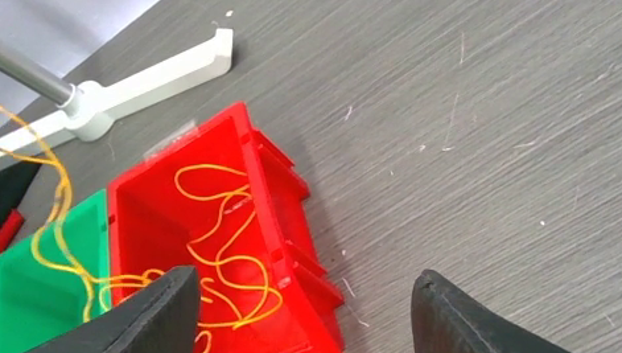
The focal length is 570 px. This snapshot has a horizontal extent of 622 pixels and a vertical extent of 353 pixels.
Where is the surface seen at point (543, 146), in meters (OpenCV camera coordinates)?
(0.139, -0.018, 0.342)

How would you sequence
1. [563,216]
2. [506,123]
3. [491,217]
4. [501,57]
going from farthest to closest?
1. [501,57]
2. [506,123]
3. [491,217]
4. [563,216]

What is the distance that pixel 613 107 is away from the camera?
1.087 feet

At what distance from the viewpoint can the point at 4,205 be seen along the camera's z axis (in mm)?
603

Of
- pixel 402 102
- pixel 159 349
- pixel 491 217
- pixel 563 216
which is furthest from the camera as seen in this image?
pixel 402 102

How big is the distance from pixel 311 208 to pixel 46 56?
18.11 inches

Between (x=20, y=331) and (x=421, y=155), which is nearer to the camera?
(x=421, y=155)

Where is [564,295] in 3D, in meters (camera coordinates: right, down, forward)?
(0.133, 0.063, 0.296)

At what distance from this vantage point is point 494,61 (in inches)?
15.28

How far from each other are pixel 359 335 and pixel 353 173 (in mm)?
116

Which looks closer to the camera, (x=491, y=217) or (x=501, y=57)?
(x=491, y=217)

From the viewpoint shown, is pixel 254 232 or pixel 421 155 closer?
pixel 421 155

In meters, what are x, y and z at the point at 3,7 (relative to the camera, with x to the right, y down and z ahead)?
(-0.340, -0.186, 0.641)

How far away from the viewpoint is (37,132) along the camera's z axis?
0.615 metres

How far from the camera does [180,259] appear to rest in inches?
16.56

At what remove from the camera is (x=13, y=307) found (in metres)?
0.419

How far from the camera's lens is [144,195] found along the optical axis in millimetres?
408

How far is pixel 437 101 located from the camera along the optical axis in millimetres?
396

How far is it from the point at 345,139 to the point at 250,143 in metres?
0.095

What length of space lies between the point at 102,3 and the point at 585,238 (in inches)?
22.84

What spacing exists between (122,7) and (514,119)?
495 millimetres

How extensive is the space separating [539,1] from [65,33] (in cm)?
53.2

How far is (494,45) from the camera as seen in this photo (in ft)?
1.294
